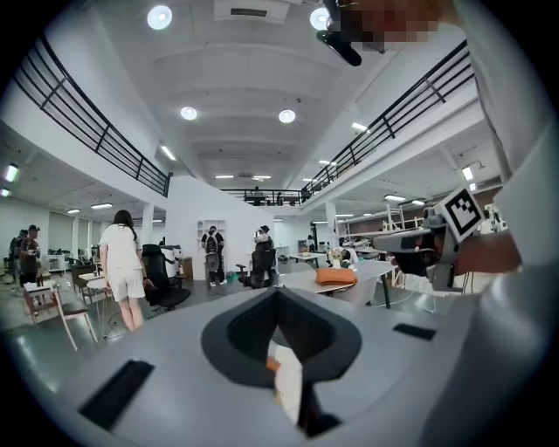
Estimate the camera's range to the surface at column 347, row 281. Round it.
It's about 3 feet away.

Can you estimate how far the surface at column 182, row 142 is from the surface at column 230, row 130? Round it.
Roughly 8 feet in a straight line.

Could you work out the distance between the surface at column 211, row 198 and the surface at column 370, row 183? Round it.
approx 16 feet

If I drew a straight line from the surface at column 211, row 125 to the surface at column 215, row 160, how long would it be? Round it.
roughly 9 feet

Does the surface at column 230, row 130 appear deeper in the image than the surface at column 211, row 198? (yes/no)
Yes

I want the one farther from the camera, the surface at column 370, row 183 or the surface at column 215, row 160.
The surface at column 215, row 160 is more distant.

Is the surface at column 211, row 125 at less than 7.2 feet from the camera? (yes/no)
No

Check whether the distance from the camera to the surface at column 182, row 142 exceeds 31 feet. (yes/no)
No

